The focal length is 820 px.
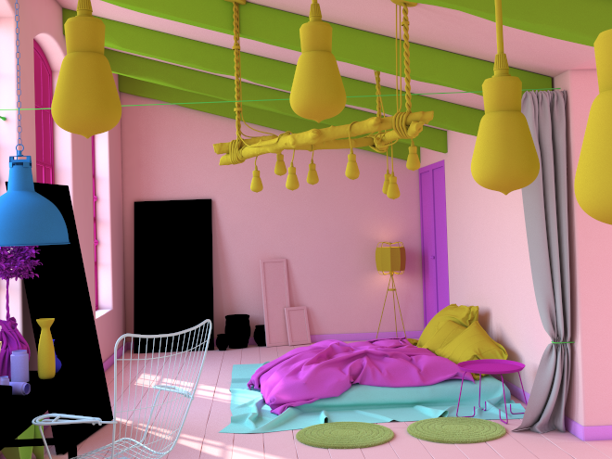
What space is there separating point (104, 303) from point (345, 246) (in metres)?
3.65

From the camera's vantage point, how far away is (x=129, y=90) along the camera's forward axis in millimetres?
12127

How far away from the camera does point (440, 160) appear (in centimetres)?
1105

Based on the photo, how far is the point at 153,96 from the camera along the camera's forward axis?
12.2m

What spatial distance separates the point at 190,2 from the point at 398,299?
6956 mm

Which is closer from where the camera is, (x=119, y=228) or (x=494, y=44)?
(x=494, y=44)

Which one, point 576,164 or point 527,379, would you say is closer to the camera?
point 576,164

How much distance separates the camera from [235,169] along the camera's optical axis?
1237cm

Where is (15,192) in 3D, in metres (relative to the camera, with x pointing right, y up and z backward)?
(-1.62, 0.21, -4.58)

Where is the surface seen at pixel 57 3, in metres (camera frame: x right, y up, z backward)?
(-2.55, 2.33, -8.37)

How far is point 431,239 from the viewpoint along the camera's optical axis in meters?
11.9

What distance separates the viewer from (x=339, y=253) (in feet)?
40.9

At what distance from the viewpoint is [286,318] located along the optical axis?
12.2 m

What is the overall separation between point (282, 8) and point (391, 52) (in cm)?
97

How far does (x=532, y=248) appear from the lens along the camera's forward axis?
6658mm

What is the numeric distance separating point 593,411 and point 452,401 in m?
1.66

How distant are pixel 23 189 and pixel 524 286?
16.2 ft

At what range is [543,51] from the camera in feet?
20.3

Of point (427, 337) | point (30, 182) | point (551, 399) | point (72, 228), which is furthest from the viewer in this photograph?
point (427, 337)

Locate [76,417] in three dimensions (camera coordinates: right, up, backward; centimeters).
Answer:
(-120, -98, -432)

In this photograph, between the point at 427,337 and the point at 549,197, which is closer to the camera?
the point at 549,197

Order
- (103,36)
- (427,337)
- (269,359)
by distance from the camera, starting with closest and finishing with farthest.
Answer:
(103,36), (427,337), (269,359)

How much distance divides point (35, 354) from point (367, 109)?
5.22 metres
